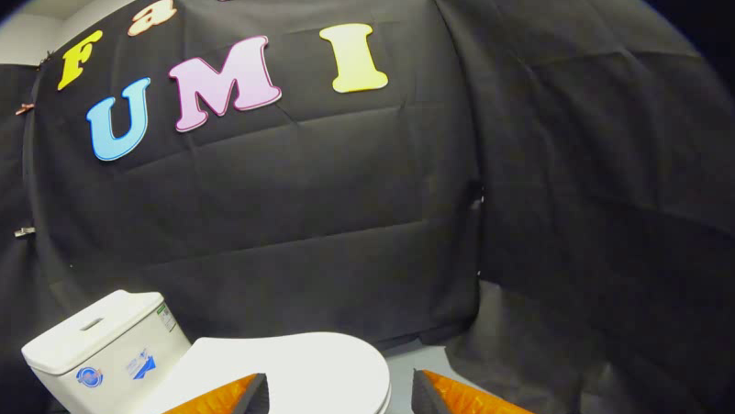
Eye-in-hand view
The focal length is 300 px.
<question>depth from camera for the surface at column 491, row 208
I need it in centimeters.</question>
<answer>90.9 cm</answer>
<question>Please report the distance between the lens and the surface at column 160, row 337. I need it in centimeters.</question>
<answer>46.2 cm</answer>
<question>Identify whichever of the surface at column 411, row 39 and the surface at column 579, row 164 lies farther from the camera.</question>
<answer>the surface at column 411, row 39</answer>
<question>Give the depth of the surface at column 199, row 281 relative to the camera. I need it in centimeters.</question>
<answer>84.5 cm</answer>
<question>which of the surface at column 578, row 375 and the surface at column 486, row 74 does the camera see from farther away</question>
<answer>the surface at column 486, row 74</answer>
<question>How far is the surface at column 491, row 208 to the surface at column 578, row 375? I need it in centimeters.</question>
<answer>64.6 cm</answer>
